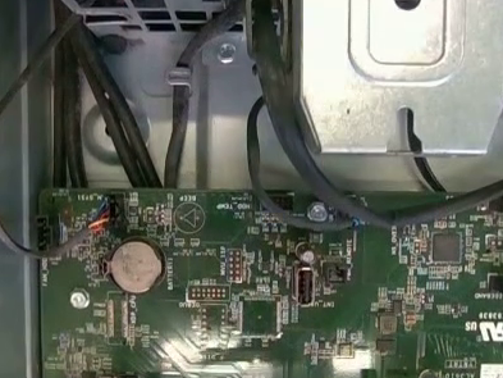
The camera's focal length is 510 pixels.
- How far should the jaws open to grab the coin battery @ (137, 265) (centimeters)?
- 2.2 centimeters
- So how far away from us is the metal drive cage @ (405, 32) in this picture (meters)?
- 0.116 meters
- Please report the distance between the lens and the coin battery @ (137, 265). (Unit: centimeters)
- 19.6 centimeters
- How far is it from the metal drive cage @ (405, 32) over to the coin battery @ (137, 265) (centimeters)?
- 12.7 centimeters
